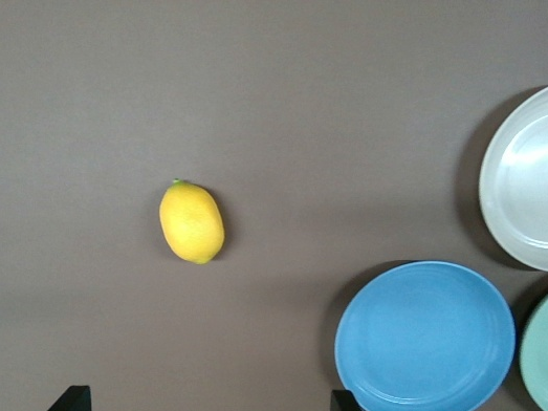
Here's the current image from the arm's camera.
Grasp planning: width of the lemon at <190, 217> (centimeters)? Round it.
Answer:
6 cm
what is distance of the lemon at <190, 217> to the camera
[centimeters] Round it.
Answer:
40 cm
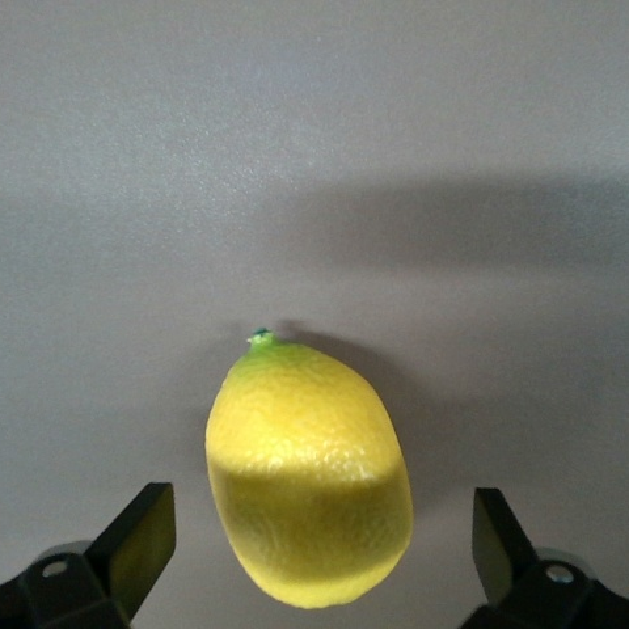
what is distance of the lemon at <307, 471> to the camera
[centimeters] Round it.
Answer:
14 cm
